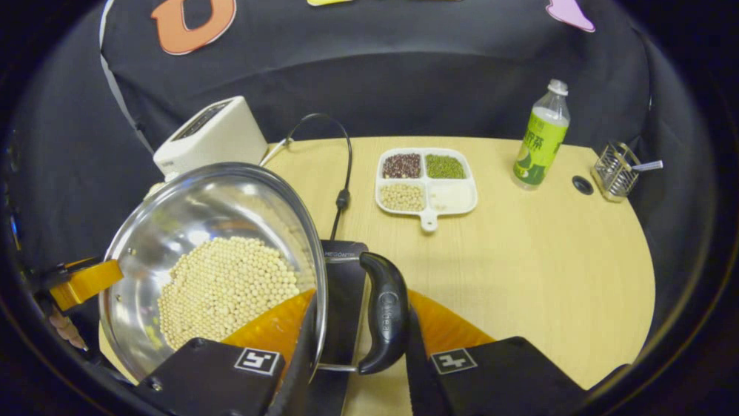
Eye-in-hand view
Q1. What is the depth value of the point at [331, 147] (cm)?
A1. Estimated at 50 centimetres.

Q2. Tell me the distance from the viewpoint to the point at [503, 163]. (Unit: cm)
A2. 41 centimetres, roughly.

Q3. For this photo, is the point at [214, 69] or the point at [222, 294] closer to the camera?
A3. That would be the point at [222, 294].

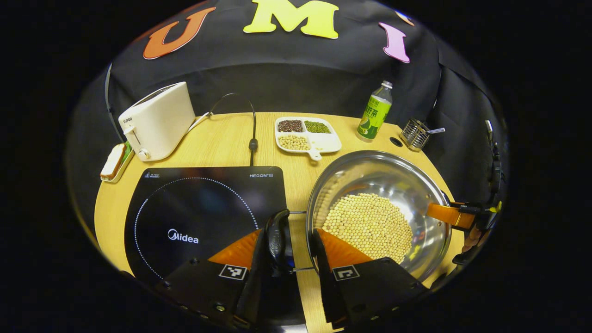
Q4. What is the depth value of the point at [293, 120] (cm)?
A4. Estimated at 39 centimetres.

Q5. Tell me the distance from the viewpoint to the point at [244, 194]. (Unit: cm)
A5. 18 centimetres, roughly.

Q6. For this photo, is the point at [229, 215] or the point at [299, 85] closer to the camera?
A6. That would be the point at [229, 215].

